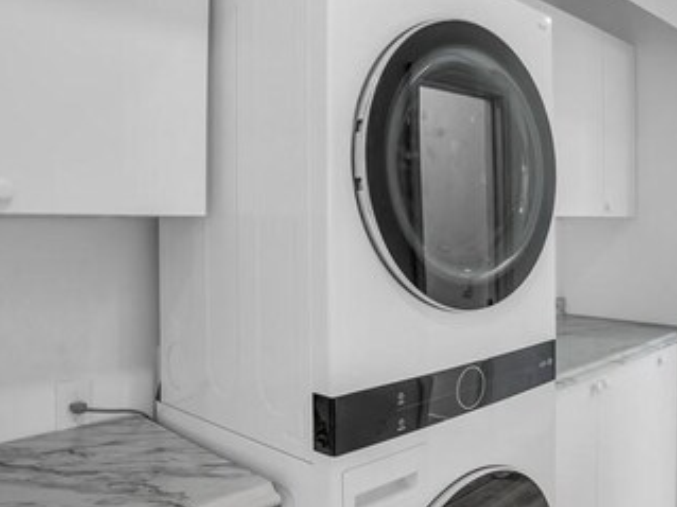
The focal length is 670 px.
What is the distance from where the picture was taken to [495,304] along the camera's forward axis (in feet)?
4.70

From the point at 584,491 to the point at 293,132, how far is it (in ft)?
5.08

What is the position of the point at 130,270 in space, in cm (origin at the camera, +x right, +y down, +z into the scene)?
(-47, 4, 170)

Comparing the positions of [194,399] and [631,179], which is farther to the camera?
[631,179]

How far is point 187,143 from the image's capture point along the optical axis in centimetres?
139

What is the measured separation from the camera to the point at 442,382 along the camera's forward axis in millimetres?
1330

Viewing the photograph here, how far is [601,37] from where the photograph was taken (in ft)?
7.97

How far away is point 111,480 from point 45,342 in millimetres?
412

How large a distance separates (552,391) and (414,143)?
748 millimetres

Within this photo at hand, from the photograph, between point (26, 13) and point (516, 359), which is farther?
point (516, 359)

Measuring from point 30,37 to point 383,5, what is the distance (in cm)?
59

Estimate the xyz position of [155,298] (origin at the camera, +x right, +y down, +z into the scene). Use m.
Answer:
(-0.42, 0.10, 1.73)

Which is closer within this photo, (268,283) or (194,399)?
(268,283)

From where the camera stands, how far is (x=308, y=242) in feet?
3.97

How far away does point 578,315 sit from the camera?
292cm

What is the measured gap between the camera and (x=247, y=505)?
1.23m

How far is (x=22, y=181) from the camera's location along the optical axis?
4.01 feet

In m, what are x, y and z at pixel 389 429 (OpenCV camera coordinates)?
(0.10, 0.32, 1.24)

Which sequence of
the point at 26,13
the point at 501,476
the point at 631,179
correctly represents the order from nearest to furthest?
1. the point at 26,13
2. the point at 501,476
3. the point at 631,179

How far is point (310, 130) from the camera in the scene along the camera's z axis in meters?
1.20

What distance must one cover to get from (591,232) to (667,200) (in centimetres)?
37

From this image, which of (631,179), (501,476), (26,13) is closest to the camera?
(26,13)

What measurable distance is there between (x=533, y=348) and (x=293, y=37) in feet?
2.87
